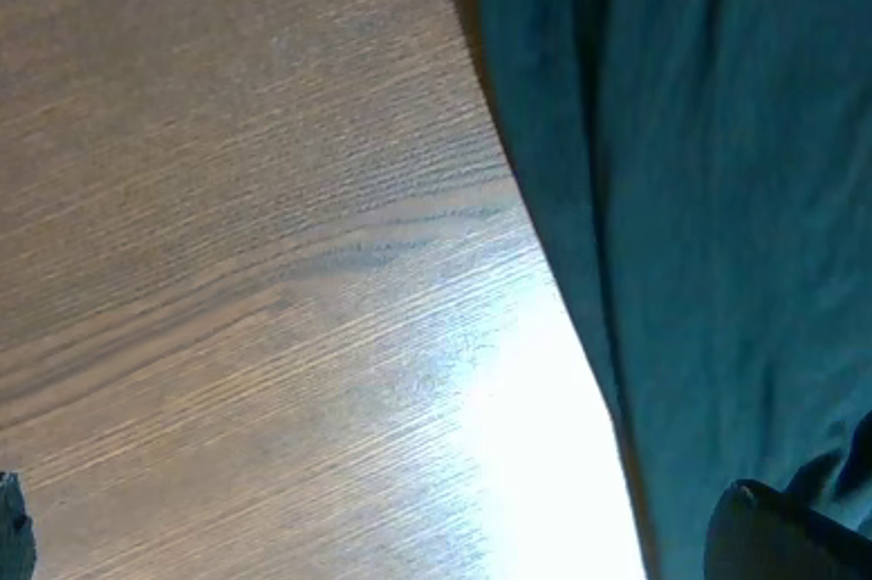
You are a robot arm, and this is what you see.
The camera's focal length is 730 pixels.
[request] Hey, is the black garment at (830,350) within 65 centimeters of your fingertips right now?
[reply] yes
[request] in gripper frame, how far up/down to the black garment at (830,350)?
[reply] 11.2 centimeters down
